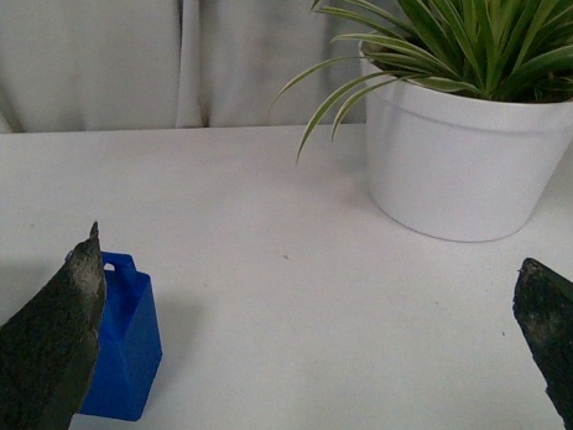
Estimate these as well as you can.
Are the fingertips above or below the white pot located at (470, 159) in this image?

In the image, the fingertips are below the white pot located at (470, 159).

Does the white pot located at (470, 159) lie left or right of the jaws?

Right!

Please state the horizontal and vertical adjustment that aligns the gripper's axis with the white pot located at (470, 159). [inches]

Go 5.5 inches right and 4.1 inches down.

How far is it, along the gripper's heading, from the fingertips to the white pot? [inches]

Around 8.8 inches to go.

